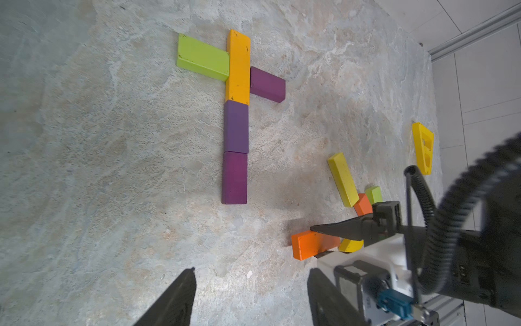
* **point-to-point distance the yellow-orange block seen at (238, 66)–the purple block seen at (267, 83):** 4.5 cm
* **estimated width of the purple block seen at (267, 83):** 3.2 cm
* **the lime green block seen at (203, 58) compared to the purple block seen at (267, 83), nearer:** The lime green block
